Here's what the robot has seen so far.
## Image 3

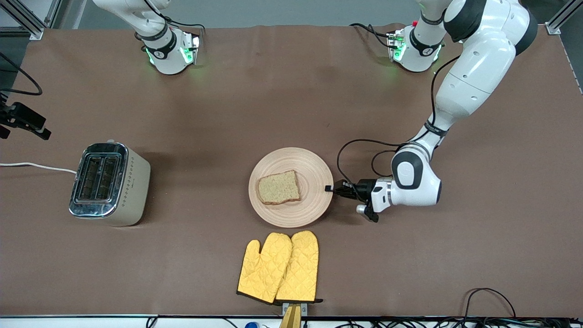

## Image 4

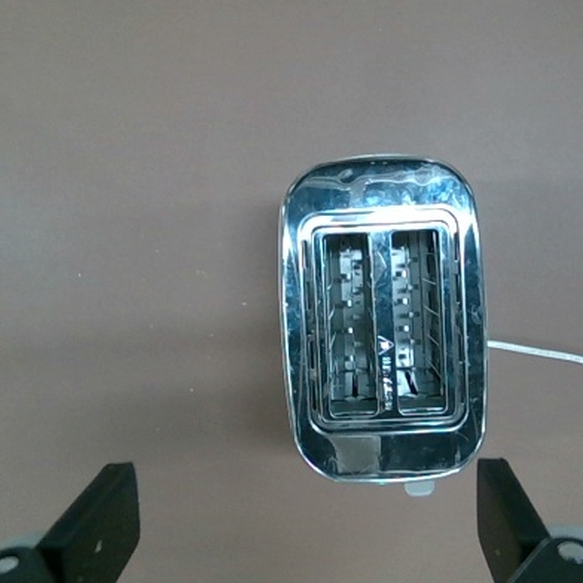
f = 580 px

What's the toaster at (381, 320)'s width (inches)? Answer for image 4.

approximately 6.1in

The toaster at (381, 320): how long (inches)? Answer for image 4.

approximately 9.8in

